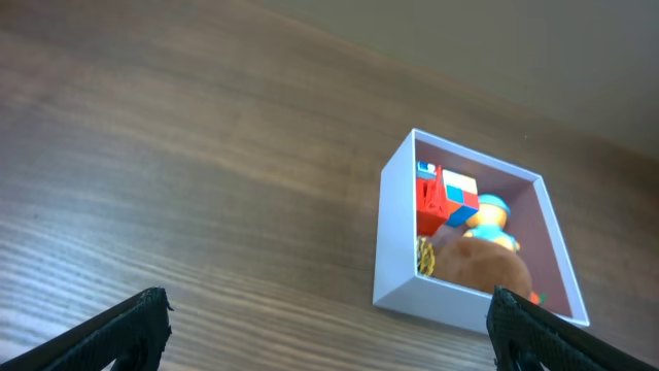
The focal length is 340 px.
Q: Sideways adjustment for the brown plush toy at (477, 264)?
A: Right 0.152 metres.
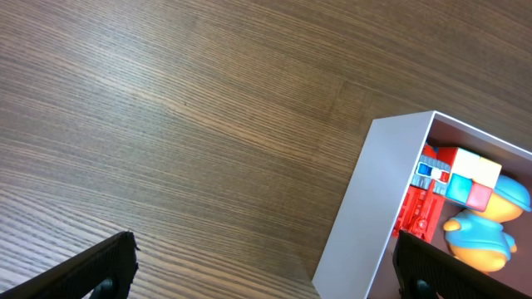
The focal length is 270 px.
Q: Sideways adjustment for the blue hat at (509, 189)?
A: Right 0.241 metres.
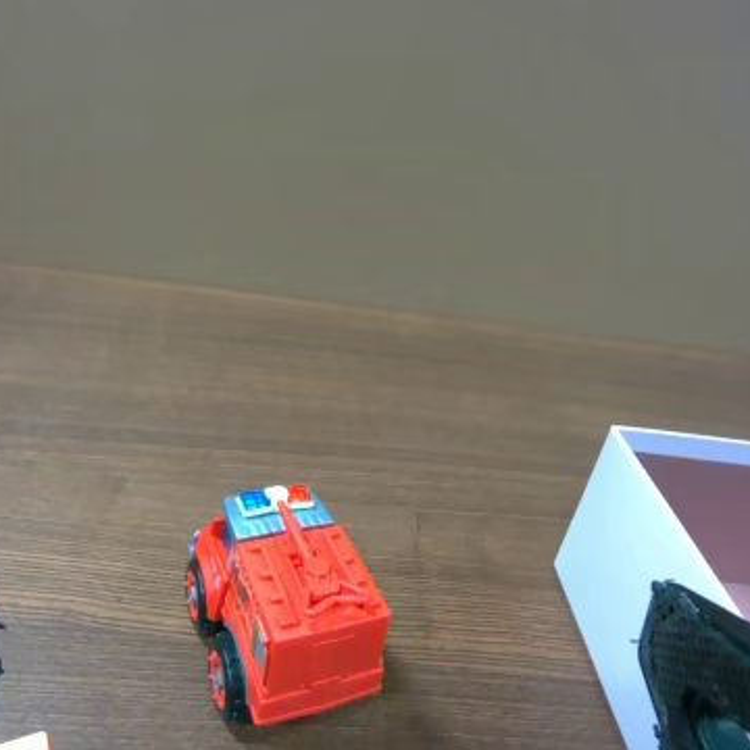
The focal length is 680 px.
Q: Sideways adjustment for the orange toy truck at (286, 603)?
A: Left 0.012 metres.
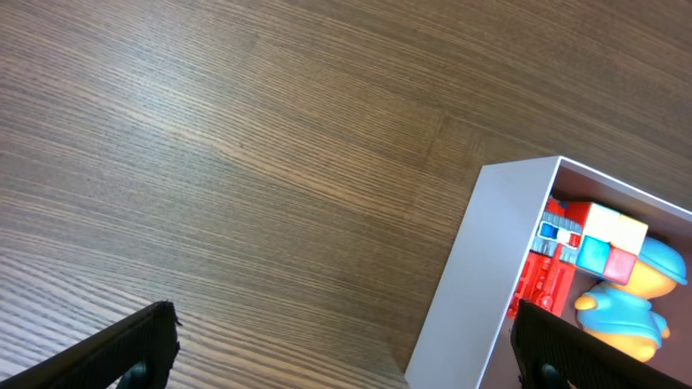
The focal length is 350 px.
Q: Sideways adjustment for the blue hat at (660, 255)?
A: Right 0.242 metres.
